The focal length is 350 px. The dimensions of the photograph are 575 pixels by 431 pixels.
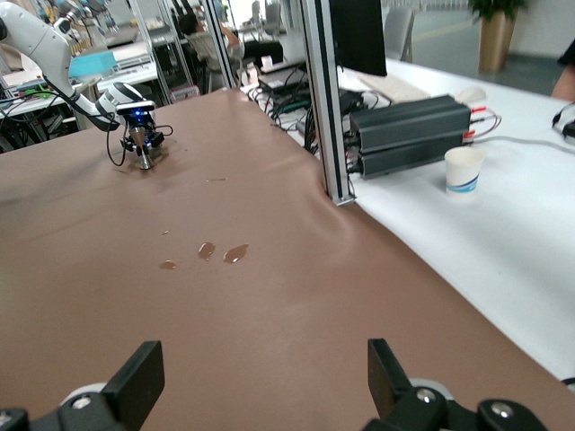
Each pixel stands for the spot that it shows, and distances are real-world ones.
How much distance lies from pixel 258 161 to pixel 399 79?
71.0cm

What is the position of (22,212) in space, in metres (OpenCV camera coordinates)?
(-0.762, -0.013, 0.980)

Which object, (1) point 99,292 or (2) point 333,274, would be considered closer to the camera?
(2) point 333,274

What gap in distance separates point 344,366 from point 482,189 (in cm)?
48.2

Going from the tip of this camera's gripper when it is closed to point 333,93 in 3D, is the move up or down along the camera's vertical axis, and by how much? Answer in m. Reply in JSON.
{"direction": "up", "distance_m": 0.275}

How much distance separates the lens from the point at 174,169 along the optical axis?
102.3 centimetres

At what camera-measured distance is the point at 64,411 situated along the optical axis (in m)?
0.099

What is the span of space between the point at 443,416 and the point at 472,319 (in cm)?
41.9

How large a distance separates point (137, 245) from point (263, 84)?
0.985 m

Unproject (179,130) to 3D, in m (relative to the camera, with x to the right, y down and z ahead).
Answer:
(-0.417, -0.327, 1.309)

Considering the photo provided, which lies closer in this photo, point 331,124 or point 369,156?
point 331,124

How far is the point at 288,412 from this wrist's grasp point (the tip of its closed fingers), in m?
0.295

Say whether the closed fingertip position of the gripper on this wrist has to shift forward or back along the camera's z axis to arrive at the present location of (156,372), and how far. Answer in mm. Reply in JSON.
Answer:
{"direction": "back", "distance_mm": 22}

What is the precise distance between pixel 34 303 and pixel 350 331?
0.587m

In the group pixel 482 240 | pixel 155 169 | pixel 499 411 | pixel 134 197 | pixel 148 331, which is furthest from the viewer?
pixel 155 169

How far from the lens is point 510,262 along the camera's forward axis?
0.535 meters

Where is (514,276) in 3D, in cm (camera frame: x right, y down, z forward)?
(33.5, 8.8, 51.3)

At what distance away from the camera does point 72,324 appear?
0.585m

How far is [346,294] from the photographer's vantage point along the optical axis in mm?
530

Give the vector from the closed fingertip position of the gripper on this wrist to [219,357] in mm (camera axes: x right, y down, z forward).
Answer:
(-86, 136, 318)

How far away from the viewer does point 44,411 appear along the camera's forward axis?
0.462 metres

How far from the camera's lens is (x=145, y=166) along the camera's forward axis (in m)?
1.056

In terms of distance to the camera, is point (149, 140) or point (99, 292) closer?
point (99, 292)

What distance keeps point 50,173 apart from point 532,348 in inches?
54.87

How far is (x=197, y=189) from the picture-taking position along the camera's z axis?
89.7 cm

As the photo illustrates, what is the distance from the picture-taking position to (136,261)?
0.694 metres

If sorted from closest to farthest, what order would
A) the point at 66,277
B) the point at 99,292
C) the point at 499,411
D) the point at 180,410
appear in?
the point at 499,411, the point at 180,410, the point at 99,292, the point at 66,277
